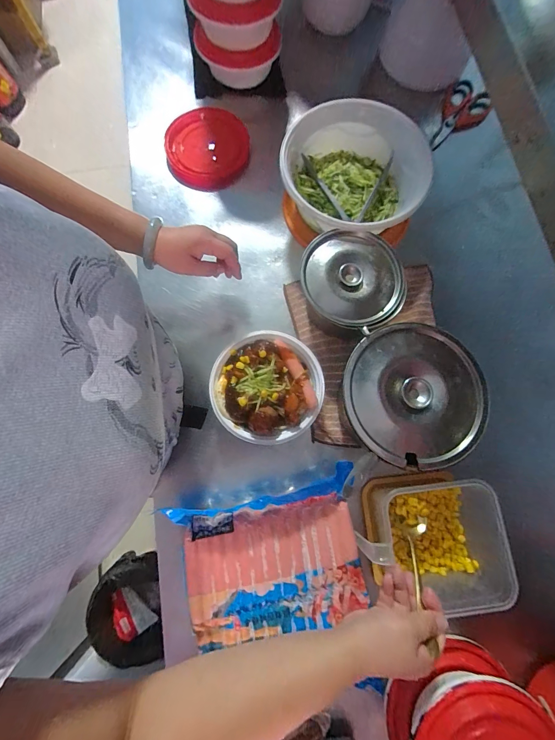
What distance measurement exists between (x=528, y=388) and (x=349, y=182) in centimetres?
50.8

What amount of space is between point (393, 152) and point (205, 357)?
50.1cm

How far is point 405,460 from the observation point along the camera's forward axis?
1.343ft

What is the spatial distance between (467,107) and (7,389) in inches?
35.72

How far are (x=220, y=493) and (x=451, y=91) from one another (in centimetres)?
93.5

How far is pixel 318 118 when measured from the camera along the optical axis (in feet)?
1.79

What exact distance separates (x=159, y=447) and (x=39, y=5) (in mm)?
2559

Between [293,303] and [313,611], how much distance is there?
0.47 metres

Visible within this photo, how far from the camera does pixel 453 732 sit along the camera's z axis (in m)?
0.33

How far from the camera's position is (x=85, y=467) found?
0.21 metres

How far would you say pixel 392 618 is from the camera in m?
0.33

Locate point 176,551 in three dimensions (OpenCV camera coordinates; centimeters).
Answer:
(-16.3, 29.3, 51.5)

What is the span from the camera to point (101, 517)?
0.22 metres

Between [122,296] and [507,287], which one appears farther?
[507,287]

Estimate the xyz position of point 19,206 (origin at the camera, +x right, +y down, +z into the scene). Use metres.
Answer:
(-0.175, -0.111, 0.217)

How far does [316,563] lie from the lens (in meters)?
0.45

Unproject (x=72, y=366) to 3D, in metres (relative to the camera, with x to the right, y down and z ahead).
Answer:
(-0.141, -0.002, 0.219)

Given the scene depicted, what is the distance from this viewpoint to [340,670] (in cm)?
29.1

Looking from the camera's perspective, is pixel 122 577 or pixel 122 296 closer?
pixel 122 296

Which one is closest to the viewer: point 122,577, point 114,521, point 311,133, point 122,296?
point 114,521

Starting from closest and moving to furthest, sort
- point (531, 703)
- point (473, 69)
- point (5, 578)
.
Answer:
point (5, 578) → point (531, 703) → point (473, 69)

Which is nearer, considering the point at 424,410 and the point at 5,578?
the point at 5,578

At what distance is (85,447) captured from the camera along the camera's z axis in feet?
0.70
